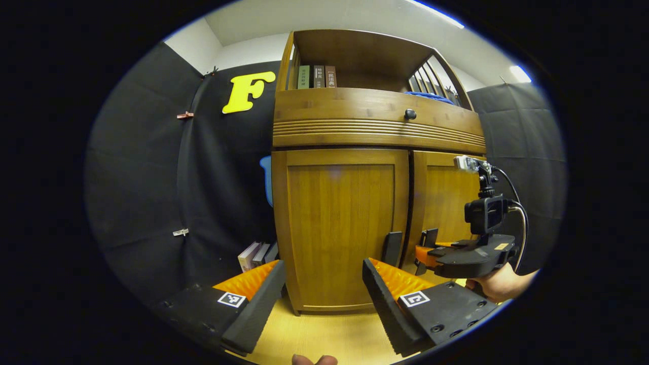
**distance from camera to the shoe cabinet seen at column 339, row 228? Roughly is fine.**
Around 317 millimetres.

**What depth would a depth sensor at the camera report for the surface at column 270, row 246? Roughly is fine.**
Around 584 millimetres.

**Distance of the surface at column 362, row 187 from the lens? Roughly is fine.**
Around 308 millimetres.

